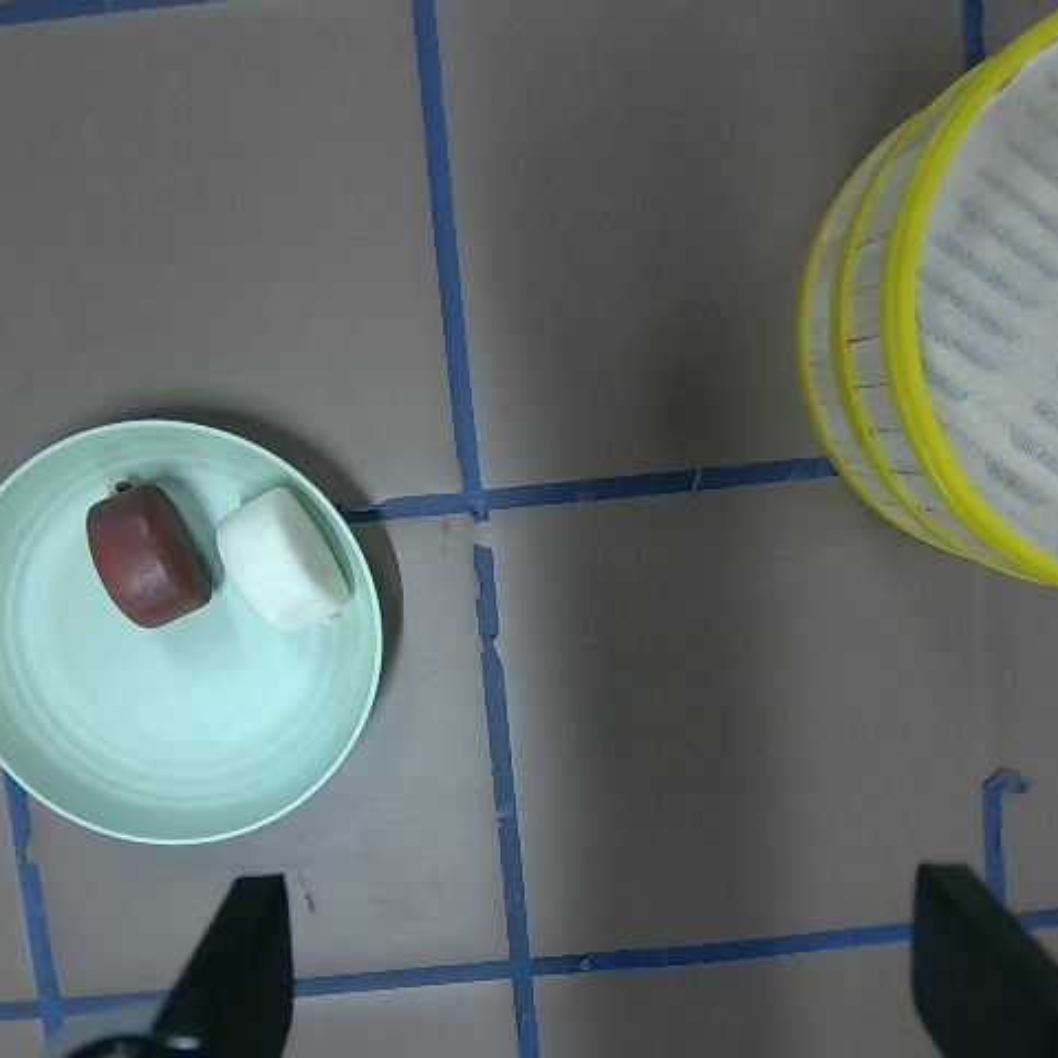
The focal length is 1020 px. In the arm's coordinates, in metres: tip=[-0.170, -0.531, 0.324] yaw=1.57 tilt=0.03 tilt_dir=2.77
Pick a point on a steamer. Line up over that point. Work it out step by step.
Steamer: at (860, 397)
Where the gripper would land: (539, 593)
Gap right in the image ≈ 0.125 m
Gap up in the image ≈ 0.085 m
Image right, in the arm's axes = (cos(yaw), sin(yaw)) = (cos(1.57), sin(1.57)) = (0.001, 1.000)
Image up, in the arm's axes = (-sin(yaw), cos(yaw)) = (-1.000, 0.001)
Move = gap right × image right + gap up × image up = 0.125 × (0.001, 1.000) + 0.085 × (-1.000, 0.001) = (-0.085, 0.125) m
Goal = tip + move = (-0.170, -0.531) + (-0.085, 0.125) = (-0.255, -0.406) m
Distance to move = √((-0.085)² + 0.125²) = 0.151 m
Lined up before the move (within 0.02 m)? 0.151 ≥ 0.02, so no
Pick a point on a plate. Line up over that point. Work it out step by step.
Plate: at (179, 748)
Where the gripper would land: (539, 593)
Gap right in the image ≈ -0.176 m
Gap up in the image ≈ -0.072 m
Image right, in the arm's axes = (cos(yaw), sin(yaw)) = (cos(1.57), sin(1.57)) = (0.001, 1.000)
Image up, in the arm's axes = (-sin(yaw), cos(yaw)) = (-1.000, 0.001)
Move = gap right × image right + gap up × image up = -0.176 × (0.001, 1.000) + (-0.072) × (-1.000, 0.001) = (0.072, -0.176) m
Goal = tip + move = (-0.170, -0.531) + (0.072, -0.176) = (-0.098, -0.707) m
Distance to move = √(0.072² + (-0.176)²) = 0.190 m
Lined up before the move (within 0.02 m)? 0.190 ≥ 0.02, so no
